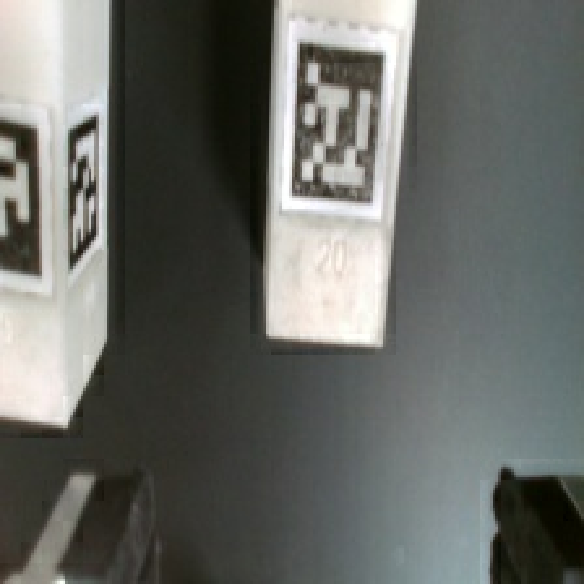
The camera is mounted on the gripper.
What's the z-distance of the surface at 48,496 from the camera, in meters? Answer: 0.140 meters
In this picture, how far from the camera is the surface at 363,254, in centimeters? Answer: 10.3 centimeters
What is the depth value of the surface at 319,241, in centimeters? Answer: 10.2 centimeters
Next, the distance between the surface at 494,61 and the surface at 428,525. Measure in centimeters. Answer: 9.6 centimeters
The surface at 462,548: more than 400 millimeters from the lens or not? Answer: Nope
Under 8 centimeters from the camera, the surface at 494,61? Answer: Nope
